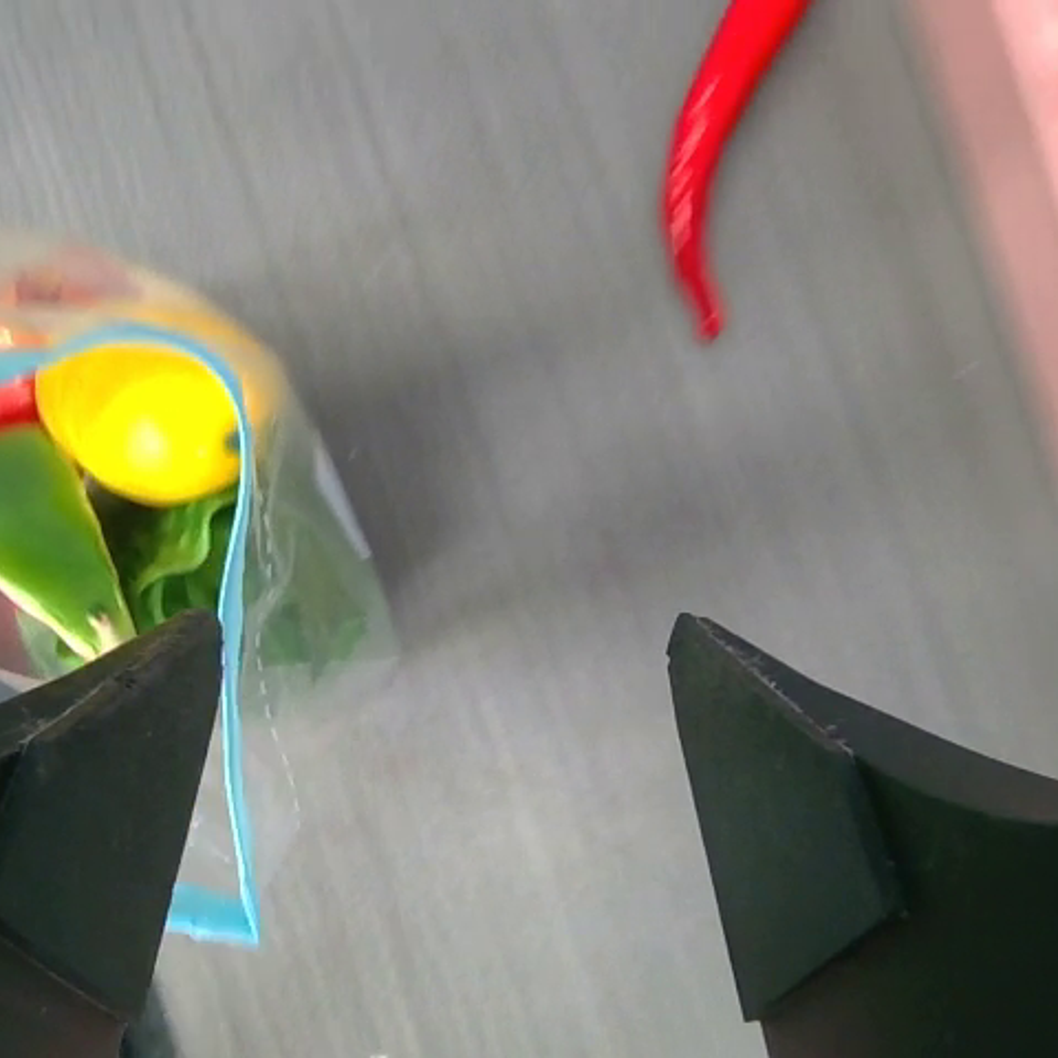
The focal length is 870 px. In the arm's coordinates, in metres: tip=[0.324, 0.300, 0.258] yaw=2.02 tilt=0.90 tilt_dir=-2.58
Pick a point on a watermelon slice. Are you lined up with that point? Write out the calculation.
Watermelon slice: at (1, 494)
Spot straight below the gripper: (521, 577)
Gap right in the picture: about -0.140 m
Gap up in the picture: about 0.028 m
Picture right, in the arm's axes = (cos(yaw), sin(yaw)) = (cos(2.02), sin(2.02)) = (-0.434, 0.901)
Picture up, in the arm's axes = (-sin(yaw), cos(yaw)) = (-0.901, -0.434)
Move = gap right * picture right + gap up * picture up = -0.140 * (-0.434, 0.901) + 0.028 * (-0.901, -0.434) = (0.036, -0.138) m
Target = tip + move = (0.324, 0.300) + (0.036, -0.138) = (0.360, 0.162) m
Distance to move = sqrt(0.036^2 + (-0.138)^2) = 0.143 m
Lined up (within 0.02 m)? 0.143 >= 0.02, so no
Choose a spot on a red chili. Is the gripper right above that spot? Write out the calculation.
Red chili: at (754, 45)
Spot straight below the gripper: (521, 577)
Gap right in the picture: about 0.095 m
Gap up in the picture: about 0.216 m
Picture right, in the arm's axes = (cos(yaw), sin(yaw)) = (cos(2.02), sin(2.02)) = (-0.434, 0.901)
Picture up, in the arm's axes = (-sin(yaw), cos(yaw)) = (-0.901, -0.434)
Move = gap right * picture right + gap up * picture up = 0.095 * (-0.434, 0.901) + 0.216 * (-0.901, -0.434) = (-0.236, -0.008) m
Target = tip + move = (0.324, 0.300) + (-0.236, -0.008) = (0.088, 0.292) m
Distance to move = sqrt((-0.236)^2 + (-0.008)^2) = 0.236 m
Lined up (within 0.02 m)? 0.236 >= 0.02, so no
